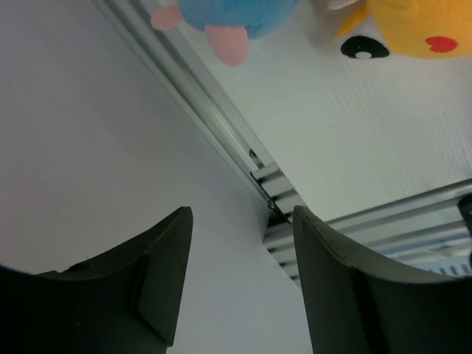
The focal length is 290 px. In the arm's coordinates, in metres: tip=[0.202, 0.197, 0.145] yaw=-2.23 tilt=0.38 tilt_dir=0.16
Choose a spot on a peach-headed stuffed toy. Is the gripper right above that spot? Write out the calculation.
Peach-headed stuffed toy: at (417, 29)
Going straight down, the gripper lands at: (285, 113)
Gap right in the picture ≈ 0.070 m
Gap up in the picture ≈ 0.080 m
Picture right, in the arm's axes = (cos(yaw), sin(yaw)) = (cos(-2.23), sin(-2.23)) = (-0.612, -0.790)
Picture up, in the arm's axes = (-sin(yaw), cos(yaw)) = (0.790, -0.612)
Move = gap right × picture right + gap up × picture up = 0.070 × (-0.612, -0.790) + 0.080 × (0.790, -0.612) = (0.020, -0.104) m
New position = tip + move = (0.202, 0.197) + (0.020, -0.104) = (0.222, 0.093) m
Distance to move = √(0.020² + (-0.104)²) = 0.106 m
Lined up (within 0.02 m)? 0.106 ≥ 0.02, so no
